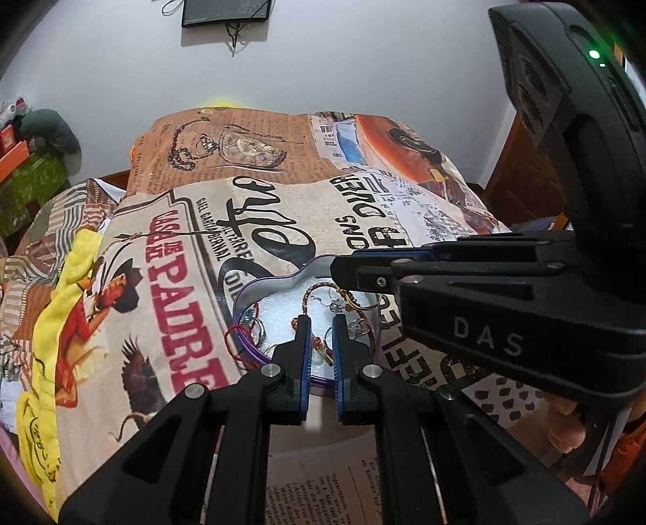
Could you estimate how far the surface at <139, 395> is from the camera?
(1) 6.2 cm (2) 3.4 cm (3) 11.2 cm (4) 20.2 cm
3
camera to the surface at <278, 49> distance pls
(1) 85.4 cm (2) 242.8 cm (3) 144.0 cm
1
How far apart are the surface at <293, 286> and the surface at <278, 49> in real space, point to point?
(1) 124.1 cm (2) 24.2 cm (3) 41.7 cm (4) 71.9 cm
1
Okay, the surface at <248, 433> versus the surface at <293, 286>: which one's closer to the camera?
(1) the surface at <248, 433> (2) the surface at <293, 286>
1
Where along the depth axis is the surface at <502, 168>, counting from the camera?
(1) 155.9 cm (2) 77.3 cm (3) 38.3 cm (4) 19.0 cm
1
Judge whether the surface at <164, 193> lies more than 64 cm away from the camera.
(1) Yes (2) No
2
